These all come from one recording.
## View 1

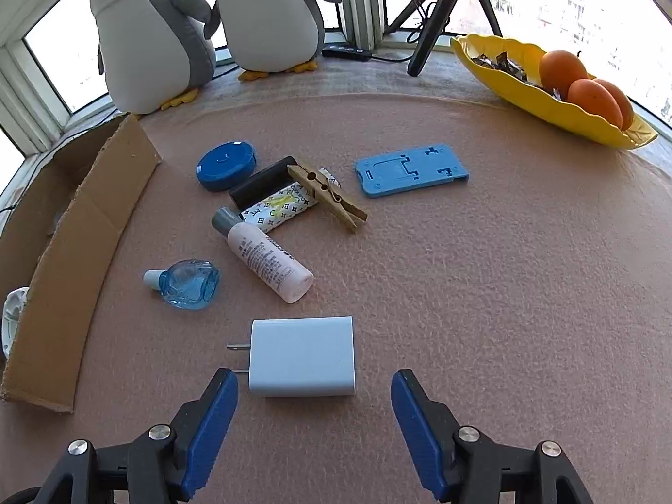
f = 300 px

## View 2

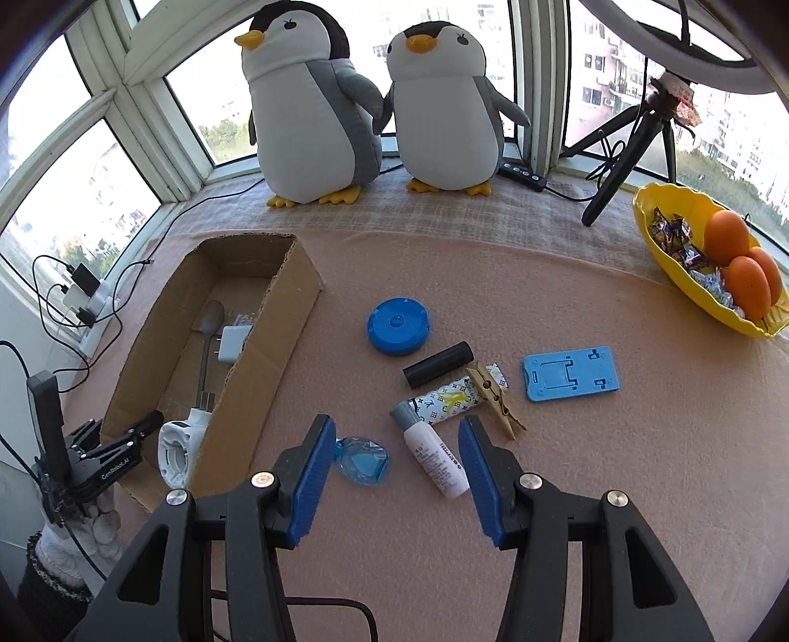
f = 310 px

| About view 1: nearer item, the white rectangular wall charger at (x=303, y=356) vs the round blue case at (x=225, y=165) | the white rectangular wall charger |
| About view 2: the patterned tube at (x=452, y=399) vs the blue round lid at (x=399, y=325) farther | the blue round lid |
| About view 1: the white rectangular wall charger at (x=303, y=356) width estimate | 4.7 centimetres |
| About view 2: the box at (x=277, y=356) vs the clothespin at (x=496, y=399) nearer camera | the clothespin |
